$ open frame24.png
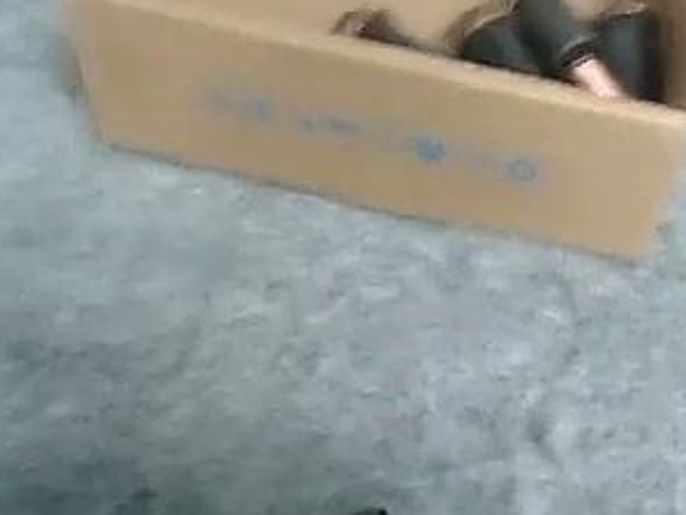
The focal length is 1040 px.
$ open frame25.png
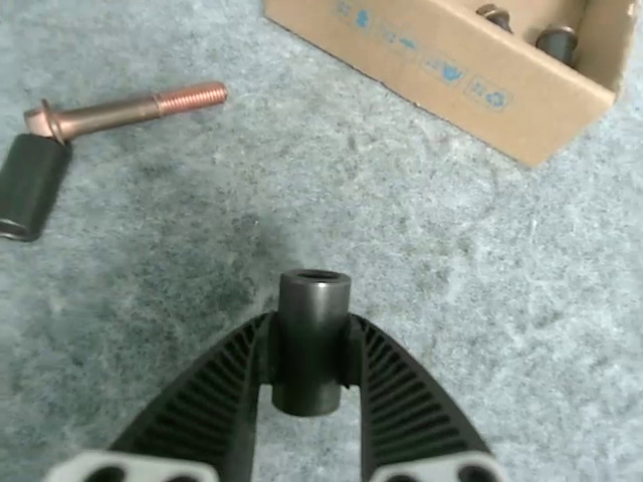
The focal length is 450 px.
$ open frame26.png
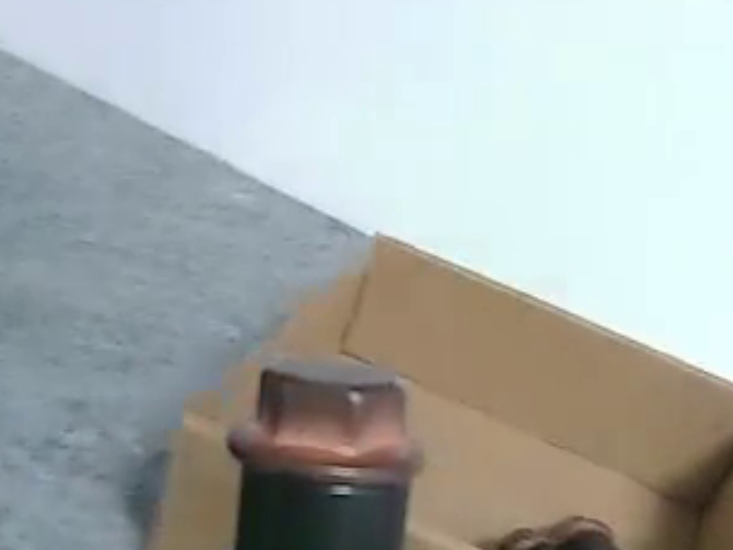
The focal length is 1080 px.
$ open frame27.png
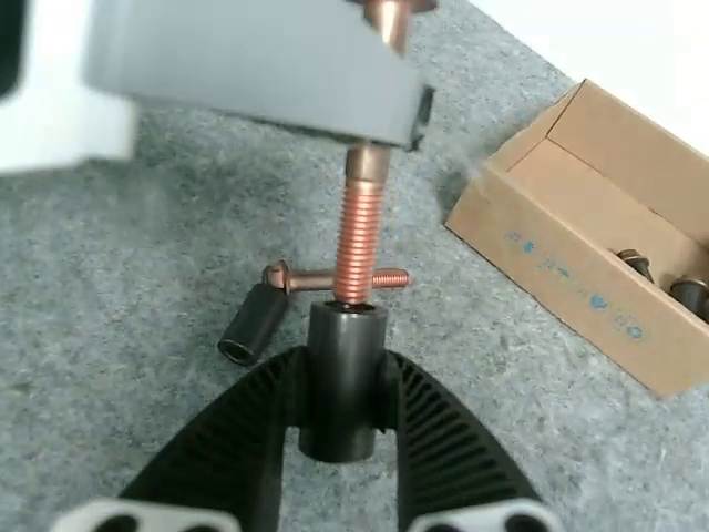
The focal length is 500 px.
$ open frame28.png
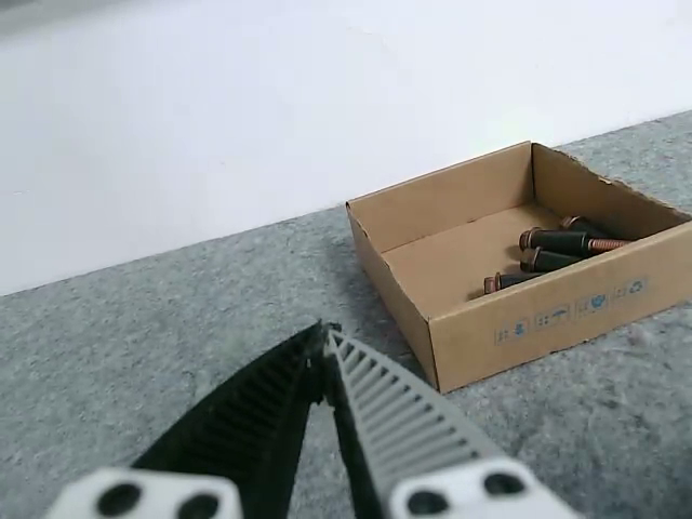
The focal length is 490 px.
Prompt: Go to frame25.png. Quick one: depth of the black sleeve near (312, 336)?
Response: Estimated at 11.2 cm.

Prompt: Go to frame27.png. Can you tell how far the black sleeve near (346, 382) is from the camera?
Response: The depth is 11.4 cm.

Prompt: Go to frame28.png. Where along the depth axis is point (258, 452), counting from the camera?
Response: I'd estimate 8.7 cm.

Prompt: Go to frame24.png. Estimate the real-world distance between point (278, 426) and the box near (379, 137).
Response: My estimate is 7.5 cm.

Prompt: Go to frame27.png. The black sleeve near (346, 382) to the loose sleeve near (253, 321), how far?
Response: Straight line: 10.7 cm.

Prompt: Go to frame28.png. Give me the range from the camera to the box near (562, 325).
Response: It's about 24.9 cm away.

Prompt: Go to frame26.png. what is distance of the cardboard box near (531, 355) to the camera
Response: The camera is 38.6 cm from the cardboard box near (531, 355).

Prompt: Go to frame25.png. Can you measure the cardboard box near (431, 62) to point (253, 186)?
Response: 9.3 cm or so.

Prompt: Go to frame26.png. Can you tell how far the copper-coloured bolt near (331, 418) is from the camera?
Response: The camera is 11.1 cm from the copper-coloured bolt near (331, 418).

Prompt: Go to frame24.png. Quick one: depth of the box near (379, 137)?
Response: I'd say 26.1 cm.

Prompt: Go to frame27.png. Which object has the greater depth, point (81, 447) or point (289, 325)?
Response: That would be point (289, 325).

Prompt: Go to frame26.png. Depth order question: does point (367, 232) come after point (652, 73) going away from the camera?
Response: yep

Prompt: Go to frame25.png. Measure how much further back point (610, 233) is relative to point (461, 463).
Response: 14.2 cm behind.

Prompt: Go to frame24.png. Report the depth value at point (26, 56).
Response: Close to 31.5 cm.

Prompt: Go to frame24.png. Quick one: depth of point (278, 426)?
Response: About 24.1 cm.

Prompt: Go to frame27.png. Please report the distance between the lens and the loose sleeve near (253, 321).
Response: Close to 21.2 cm.

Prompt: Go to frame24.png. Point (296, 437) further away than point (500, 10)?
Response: nope

